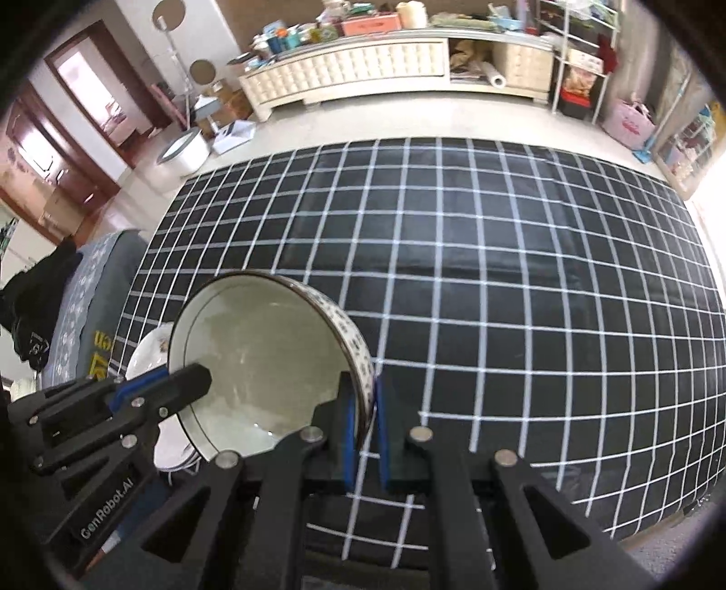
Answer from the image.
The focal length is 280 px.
the surface at (287,129) z distance from camera (inches)	49.5
the surface at (207,116) depth from viewpoint (inches)	44.8
nearer to lens (the surface at (508,90) / the surface at (228,331))	surface at (228,331)
camera range to the surface at (178,435) (inches)	10.2
the surface at (251,472) depth from viewpoint (inches)	2.5
the surface at (275,332) observed depth (inches)	5.7
